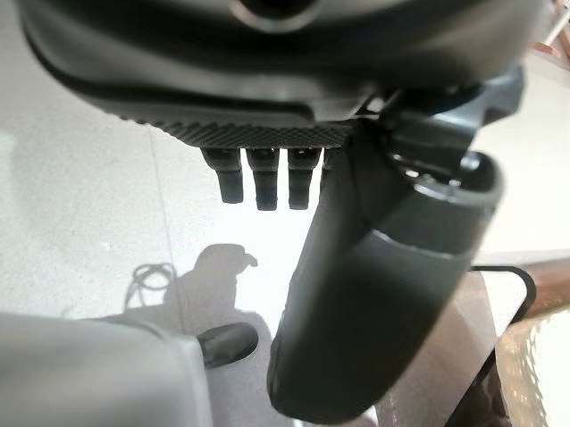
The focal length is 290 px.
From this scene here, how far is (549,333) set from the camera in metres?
0.278

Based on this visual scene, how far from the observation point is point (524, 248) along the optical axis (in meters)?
0.771

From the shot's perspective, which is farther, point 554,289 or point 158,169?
point 158,169

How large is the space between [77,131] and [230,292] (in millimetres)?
481

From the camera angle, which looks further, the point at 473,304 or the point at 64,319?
the point at 473,304

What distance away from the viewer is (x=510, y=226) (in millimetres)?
786

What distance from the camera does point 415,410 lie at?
60.0 cm

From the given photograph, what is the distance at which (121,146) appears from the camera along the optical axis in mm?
654

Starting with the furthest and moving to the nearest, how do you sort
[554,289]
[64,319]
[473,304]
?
1. [473,304]
2. [64,319]
3. [554,289]

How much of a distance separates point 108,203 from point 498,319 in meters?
0.960

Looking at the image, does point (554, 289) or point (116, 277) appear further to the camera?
point (116, 277)

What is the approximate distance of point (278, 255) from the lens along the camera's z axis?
2.129 ft

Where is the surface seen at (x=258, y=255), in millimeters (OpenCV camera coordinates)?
(-57, 93, 639)

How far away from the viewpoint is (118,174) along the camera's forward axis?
2.068ft

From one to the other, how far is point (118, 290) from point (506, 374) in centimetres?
60.1

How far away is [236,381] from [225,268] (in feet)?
0.699

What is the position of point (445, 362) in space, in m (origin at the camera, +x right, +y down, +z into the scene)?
(0.362, 0.336, 0.653)

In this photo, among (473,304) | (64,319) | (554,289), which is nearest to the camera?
(554,289)

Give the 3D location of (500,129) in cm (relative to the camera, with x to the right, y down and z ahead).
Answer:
(68.3, -26.7, 89.9)

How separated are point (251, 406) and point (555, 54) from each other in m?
1.560

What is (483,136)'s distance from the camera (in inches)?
34.46

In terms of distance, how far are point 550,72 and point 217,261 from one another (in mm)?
1350

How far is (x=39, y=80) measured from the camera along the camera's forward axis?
663mm
